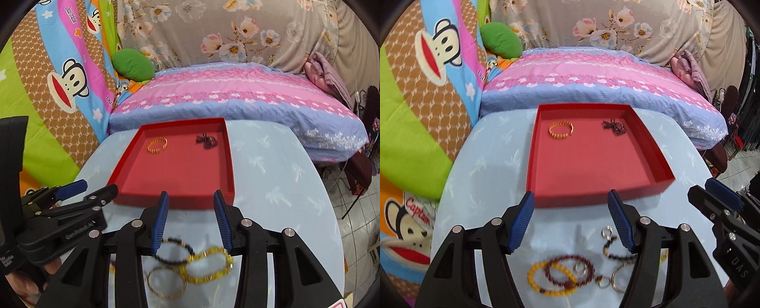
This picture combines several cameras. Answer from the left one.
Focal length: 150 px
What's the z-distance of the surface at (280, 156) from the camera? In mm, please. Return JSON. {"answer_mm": 306}
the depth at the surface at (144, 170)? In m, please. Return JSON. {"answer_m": 0.344}
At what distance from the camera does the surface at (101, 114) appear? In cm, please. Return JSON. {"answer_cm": 50.2}
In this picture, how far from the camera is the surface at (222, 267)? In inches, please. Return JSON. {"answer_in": 6.7}
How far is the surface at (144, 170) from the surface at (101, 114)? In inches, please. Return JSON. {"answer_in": 14.4}
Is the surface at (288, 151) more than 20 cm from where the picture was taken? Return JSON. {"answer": true}
